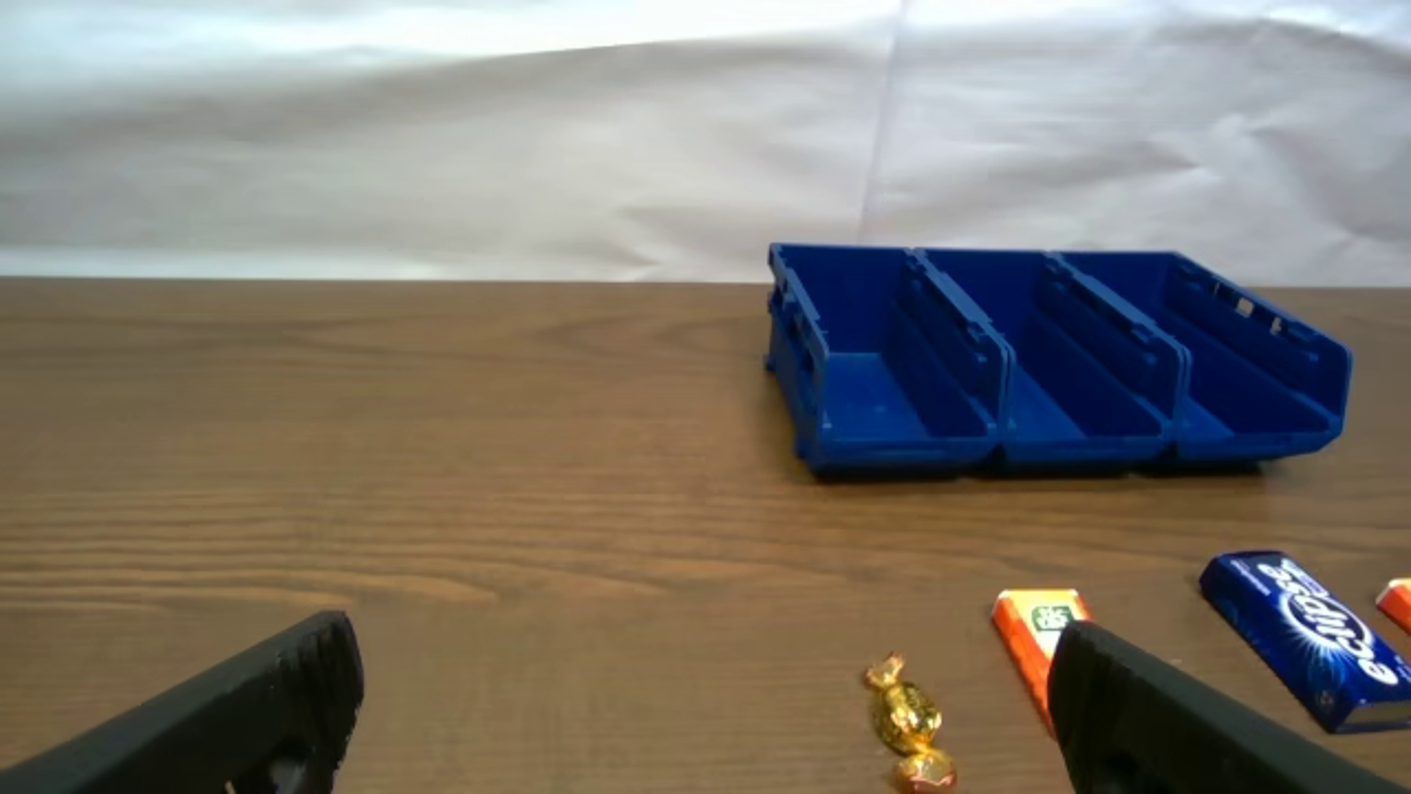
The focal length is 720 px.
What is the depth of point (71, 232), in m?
0.570
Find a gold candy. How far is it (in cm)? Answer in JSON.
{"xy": [905, 724], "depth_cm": 26.9}
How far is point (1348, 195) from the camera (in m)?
0.659
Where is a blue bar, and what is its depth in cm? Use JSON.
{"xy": [1301, 631], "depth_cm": 28.8}
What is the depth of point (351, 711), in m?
0.099
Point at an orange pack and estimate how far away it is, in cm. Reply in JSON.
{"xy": [1037, 640], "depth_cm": 29.5}
